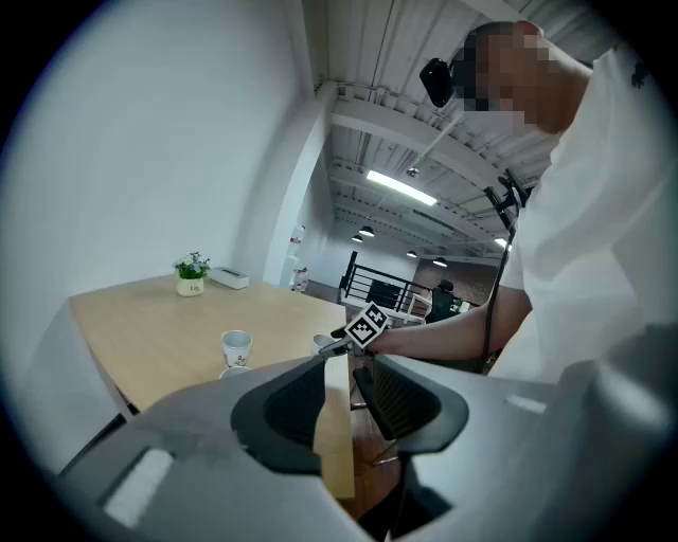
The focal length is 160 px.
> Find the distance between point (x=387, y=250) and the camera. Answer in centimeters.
~435 cm.
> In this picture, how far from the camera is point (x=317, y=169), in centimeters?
~229 cm.
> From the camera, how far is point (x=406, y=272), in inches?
~173 in.
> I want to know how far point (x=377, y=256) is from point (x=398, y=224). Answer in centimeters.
~106 cm.
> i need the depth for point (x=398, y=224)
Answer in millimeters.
~4165 mm.
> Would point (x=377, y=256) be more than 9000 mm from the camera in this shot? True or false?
False.
